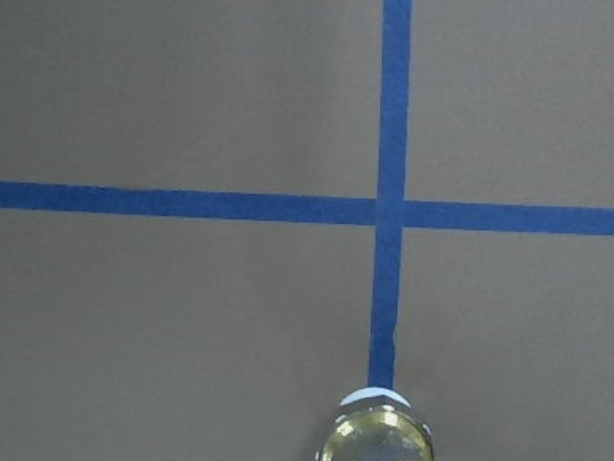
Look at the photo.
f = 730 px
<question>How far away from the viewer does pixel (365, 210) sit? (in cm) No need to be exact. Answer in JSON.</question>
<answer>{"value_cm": 27}</answer>
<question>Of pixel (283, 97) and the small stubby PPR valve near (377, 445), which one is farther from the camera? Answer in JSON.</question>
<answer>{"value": "pixel (283, 97)"}</answer>
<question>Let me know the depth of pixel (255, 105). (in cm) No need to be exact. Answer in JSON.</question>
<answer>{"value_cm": 27}</answer>
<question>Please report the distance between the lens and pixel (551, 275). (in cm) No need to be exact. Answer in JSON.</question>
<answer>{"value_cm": 27}</answer>
